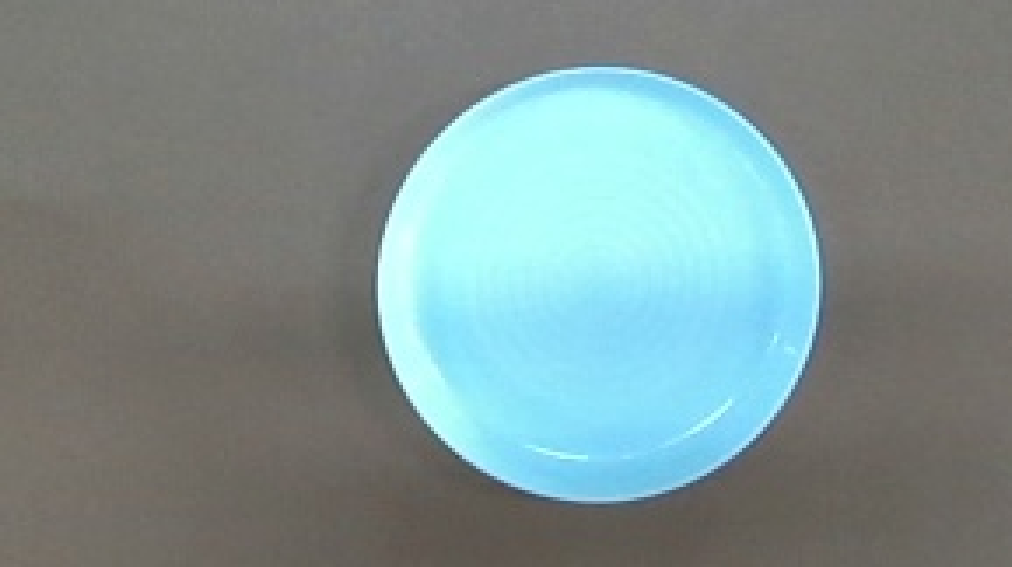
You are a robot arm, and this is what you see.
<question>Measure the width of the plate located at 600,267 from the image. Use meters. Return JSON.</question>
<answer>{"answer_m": 0.185}</answer>
